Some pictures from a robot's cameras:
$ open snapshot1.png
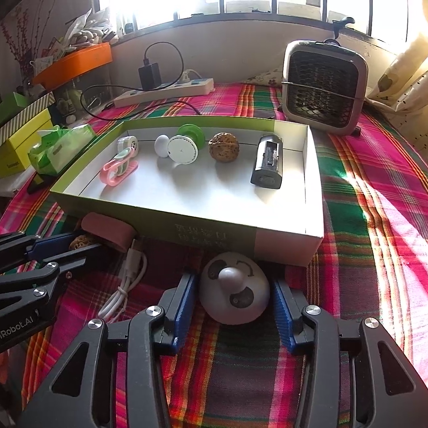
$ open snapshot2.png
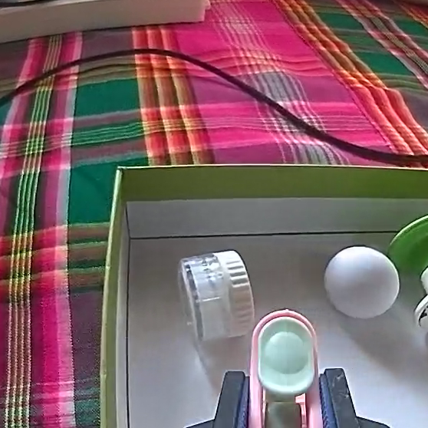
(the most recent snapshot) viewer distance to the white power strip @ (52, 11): 27.0 centimetres
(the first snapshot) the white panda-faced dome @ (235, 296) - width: 3.9 centimetres
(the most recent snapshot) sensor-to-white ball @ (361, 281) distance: 15.5 centimetres
